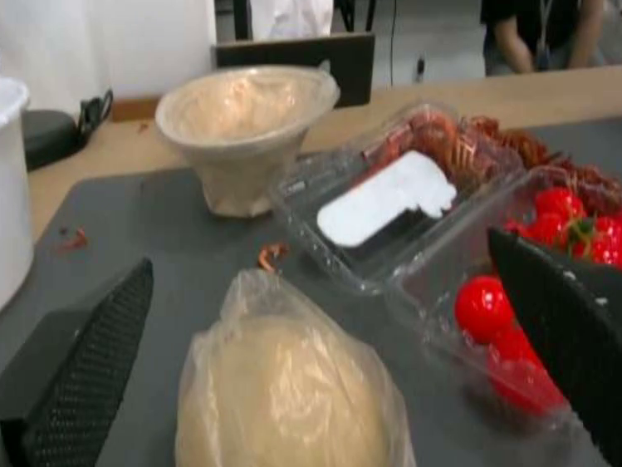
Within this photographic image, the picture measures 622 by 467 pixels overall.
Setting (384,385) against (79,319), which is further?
(384,385)

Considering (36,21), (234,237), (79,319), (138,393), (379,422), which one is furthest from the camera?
(36,21)

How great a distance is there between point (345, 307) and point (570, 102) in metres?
0.541

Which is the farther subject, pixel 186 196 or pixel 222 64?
pixel 222 64

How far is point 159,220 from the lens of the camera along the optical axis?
0.338 m

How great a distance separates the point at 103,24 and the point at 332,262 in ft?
1.588

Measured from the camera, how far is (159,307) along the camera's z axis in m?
0.250

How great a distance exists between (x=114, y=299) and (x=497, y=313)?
177 mm

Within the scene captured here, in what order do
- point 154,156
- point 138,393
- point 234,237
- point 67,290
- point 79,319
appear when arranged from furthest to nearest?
point 154,156 > point 234,237 > point 67,290 > point 138,393 > point 79,319

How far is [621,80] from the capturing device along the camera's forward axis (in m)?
0.719

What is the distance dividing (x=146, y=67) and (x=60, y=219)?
11.46 inches

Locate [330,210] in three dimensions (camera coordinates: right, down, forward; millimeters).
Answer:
(13, -12, 280)

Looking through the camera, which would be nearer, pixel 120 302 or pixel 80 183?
pixel 120 302

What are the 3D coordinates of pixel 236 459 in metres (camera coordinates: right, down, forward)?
(-0.022, 0.050, 0.119)

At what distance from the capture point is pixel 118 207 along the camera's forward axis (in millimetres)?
356

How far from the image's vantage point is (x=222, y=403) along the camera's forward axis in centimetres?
12.8

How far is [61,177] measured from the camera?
41.8cm

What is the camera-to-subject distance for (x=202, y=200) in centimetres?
36.6

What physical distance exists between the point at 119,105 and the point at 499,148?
0.501m

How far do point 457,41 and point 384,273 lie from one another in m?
2.931

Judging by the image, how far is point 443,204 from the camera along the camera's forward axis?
0.994 feet

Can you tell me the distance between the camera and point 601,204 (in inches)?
11.82

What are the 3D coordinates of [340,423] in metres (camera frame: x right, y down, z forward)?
(0.009, 0.044, 0.128)
